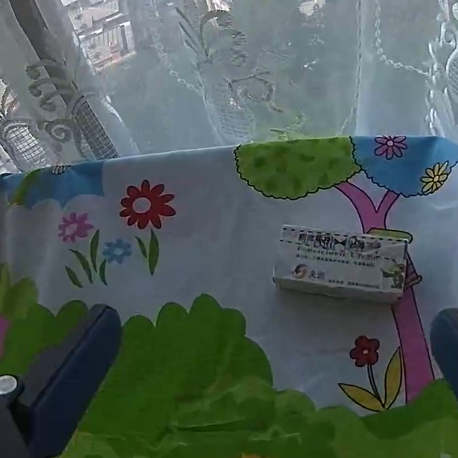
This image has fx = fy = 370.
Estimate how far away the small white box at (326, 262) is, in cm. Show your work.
True span ≈ 7.3 cm
Endpoints: (275, 258), (405, 270)
Span in the image = √((405 - 275)² + (270 - 258)²) = 131 px
Depth = focal length × true span / span in the image = 370 × 7.3 / 131 = 20.6 cm
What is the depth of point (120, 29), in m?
0.211
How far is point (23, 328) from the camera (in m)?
0.227
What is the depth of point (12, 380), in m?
0.064
